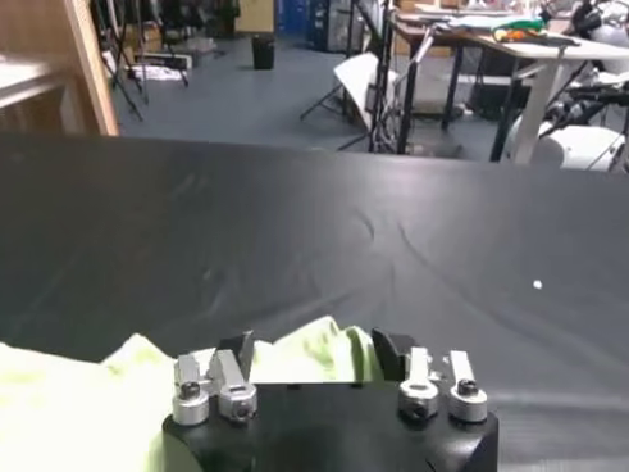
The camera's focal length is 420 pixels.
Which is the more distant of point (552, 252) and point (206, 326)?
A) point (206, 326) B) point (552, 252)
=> B)
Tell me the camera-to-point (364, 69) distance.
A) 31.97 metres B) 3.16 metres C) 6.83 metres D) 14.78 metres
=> B)
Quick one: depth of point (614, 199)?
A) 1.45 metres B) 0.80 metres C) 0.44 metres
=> C)
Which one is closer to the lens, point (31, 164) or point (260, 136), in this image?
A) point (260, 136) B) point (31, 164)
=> B)
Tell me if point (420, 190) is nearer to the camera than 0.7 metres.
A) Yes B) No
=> A)
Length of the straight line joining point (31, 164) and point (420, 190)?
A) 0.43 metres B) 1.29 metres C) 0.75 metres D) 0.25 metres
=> A)
